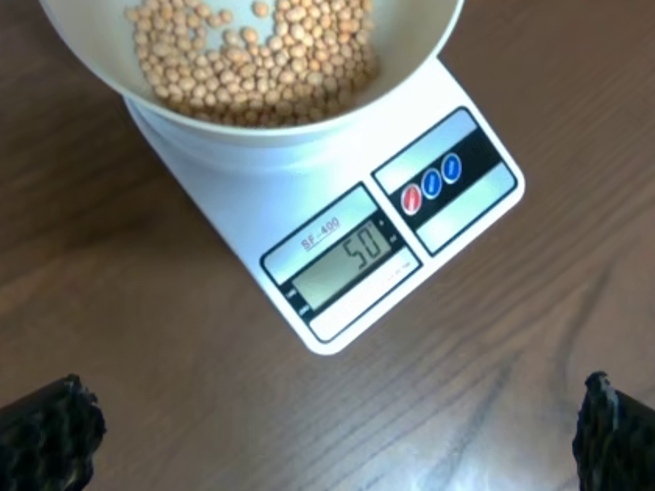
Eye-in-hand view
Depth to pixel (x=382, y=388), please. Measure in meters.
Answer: Its depth is about 0.268 meters.
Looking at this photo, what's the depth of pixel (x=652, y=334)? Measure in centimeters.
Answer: The camera is 28.9 centimeters from pixel (x=652, y=334).
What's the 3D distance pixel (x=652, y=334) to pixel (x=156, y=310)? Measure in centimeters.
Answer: 27.9 centimeters
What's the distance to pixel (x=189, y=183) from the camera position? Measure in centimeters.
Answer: The camera is 25.0 centimeters from pixel (x=189, y=183).
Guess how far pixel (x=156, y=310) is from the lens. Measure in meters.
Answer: Roughly 0.263 meters.
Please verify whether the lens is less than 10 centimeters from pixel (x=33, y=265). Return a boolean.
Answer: false
